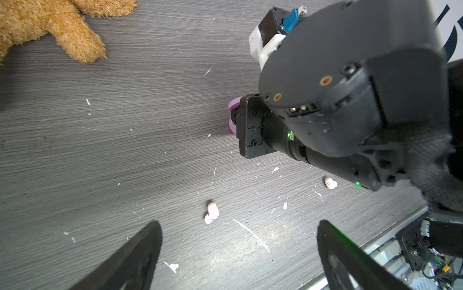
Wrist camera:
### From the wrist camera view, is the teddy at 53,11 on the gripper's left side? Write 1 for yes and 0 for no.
1

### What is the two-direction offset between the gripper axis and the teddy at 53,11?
0.237 metres to the left and 0.131 metres up

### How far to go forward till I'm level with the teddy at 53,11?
0.199 metres

